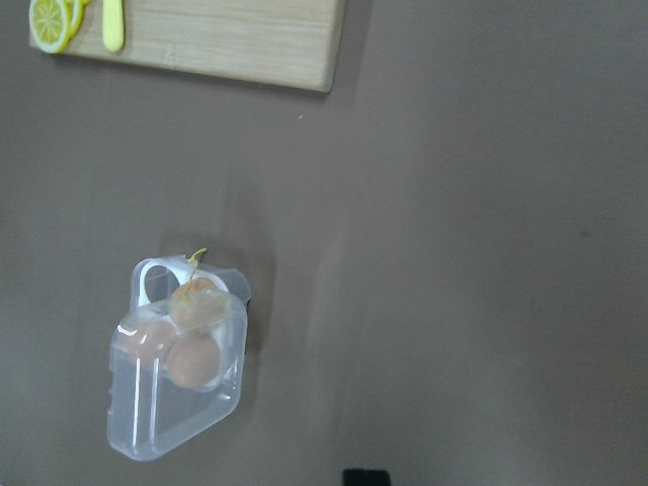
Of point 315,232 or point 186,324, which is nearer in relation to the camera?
point 186,324

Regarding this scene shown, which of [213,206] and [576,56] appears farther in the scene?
[213,206]

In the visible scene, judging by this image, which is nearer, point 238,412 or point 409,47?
point 409,47

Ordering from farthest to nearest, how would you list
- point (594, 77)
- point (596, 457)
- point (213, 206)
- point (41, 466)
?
point (41, 466) > point (213, 206) > point (596, 457) > point (594, 77)

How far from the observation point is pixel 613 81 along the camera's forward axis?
0.872 ft

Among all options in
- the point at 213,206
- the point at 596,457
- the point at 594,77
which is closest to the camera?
the point at 594,77

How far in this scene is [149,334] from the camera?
0.909ft

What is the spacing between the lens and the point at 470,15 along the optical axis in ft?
0.968

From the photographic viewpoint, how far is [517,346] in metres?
0.308

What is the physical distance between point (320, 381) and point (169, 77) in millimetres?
290

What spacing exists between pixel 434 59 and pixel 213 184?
0.206 metres

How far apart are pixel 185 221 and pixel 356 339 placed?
0.187 metres

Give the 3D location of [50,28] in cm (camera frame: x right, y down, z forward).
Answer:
(-25.5, -19.7, 43.1)

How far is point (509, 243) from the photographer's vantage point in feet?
0.992

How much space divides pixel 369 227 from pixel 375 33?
0.442ft

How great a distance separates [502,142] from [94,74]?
37.9 centimetres

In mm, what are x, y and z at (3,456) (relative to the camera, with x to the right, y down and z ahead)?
(-425, 284, 614)

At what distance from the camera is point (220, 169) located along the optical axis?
39.7 centimetres

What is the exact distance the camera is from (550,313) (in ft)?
0.974

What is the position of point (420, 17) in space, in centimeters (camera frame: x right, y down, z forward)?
(6.3, -14.7, 30.8)

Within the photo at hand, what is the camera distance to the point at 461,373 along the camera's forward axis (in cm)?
32.8

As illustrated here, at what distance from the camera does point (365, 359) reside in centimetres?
35.9

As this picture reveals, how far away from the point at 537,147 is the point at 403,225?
0.323ft
